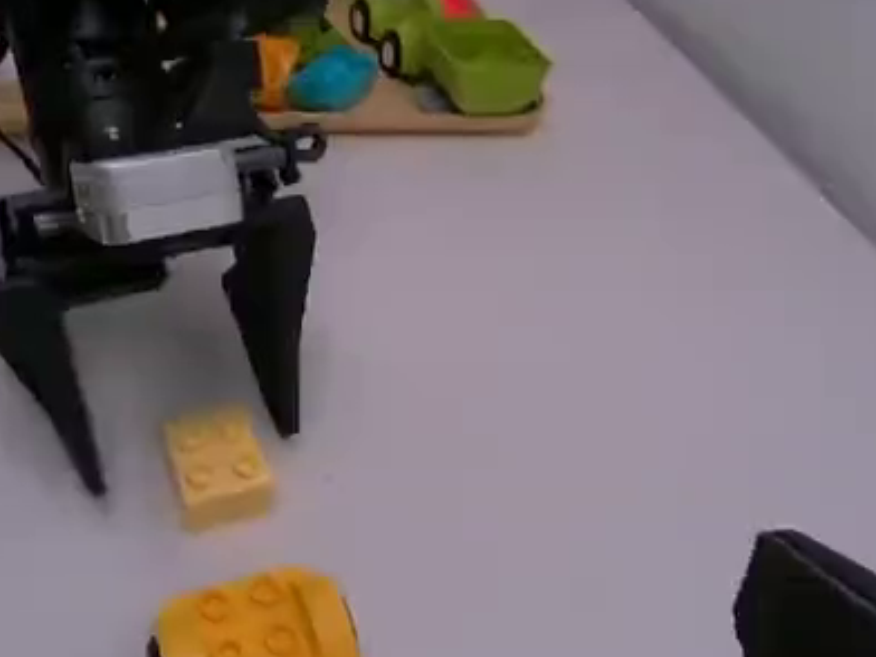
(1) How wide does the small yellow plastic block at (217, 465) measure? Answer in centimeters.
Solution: Just about 3.1 cm.
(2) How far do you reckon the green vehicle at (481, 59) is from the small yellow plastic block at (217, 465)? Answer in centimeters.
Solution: Roughly 34.5 cm in a straight line.
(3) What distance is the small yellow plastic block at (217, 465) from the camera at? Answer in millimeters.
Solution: About 311 mm from the camera.
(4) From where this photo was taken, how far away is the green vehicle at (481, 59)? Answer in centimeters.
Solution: It's roughly 55.5 cm from the lens.
